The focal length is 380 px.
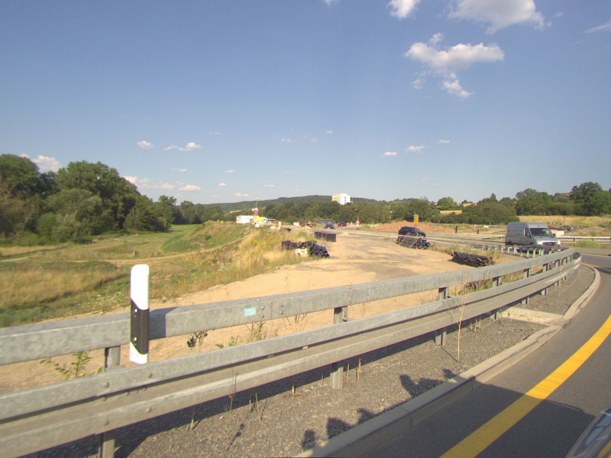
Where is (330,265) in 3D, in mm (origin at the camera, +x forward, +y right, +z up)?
(24699, 1648, -2265)

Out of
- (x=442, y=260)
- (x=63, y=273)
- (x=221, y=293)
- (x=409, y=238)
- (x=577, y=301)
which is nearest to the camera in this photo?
(x=577, y=301)

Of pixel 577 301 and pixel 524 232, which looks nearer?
pixel 577 301

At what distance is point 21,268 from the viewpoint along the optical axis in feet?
190

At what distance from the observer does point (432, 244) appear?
43100 mm

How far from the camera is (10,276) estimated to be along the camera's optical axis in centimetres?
5261

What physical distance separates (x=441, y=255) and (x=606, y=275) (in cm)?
2223

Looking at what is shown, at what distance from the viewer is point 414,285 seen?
48.5 feet

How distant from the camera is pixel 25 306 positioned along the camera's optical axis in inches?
1413

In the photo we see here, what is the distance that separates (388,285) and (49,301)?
132ft

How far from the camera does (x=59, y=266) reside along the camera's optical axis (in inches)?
2347

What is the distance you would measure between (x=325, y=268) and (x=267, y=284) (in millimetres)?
8256

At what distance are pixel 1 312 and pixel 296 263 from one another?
81.4 feet

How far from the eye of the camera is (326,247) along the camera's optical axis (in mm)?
37310

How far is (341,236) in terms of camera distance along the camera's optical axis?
196 feet

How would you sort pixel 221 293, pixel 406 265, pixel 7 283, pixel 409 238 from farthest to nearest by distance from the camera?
pixel 7 283 → pixel 409 238 → pixel 406 265 → pixel 221 293

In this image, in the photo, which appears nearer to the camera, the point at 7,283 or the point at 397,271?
the point at 397,271

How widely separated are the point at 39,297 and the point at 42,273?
21.4m

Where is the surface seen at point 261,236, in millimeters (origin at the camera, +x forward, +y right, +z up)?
(76496, -8734, -1543)

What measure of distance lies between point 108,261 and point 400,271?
71411mm

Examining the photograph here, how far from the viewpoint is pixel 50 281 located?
165 feet

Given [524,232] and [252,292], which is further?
[524,232]

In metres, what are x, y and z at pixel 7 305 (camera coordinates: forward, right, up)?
(35.44, -27.57, -6.78)
